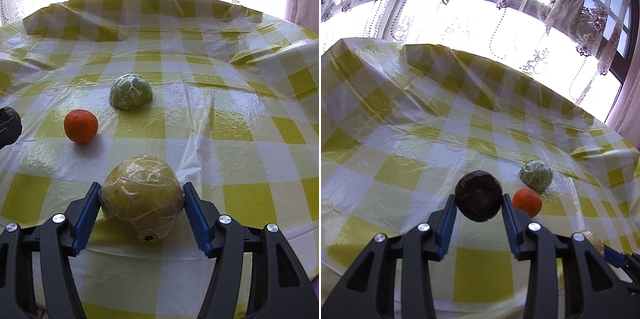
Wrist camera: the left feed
The image puts the green wrapped half fruit at (131, 92) at a depth of 20.0 cm.
From the viewpoint of this photo, the orange at (80, 126) is 16.4 cm away.
The true width of the green wrapped half fruit at (131, 92) is 5.6 cm.
